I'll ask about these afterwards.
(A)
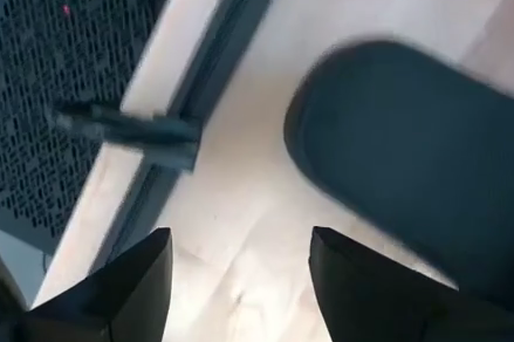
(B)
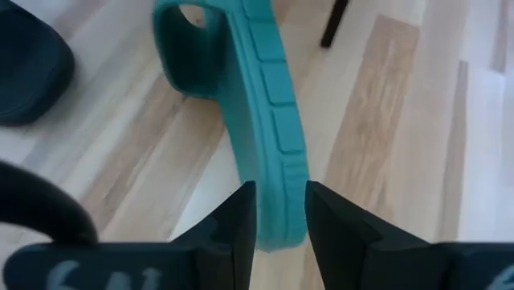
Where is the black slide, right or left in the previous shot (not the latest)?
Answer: Right
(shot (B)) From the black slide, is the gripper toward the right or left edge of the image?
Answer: Right
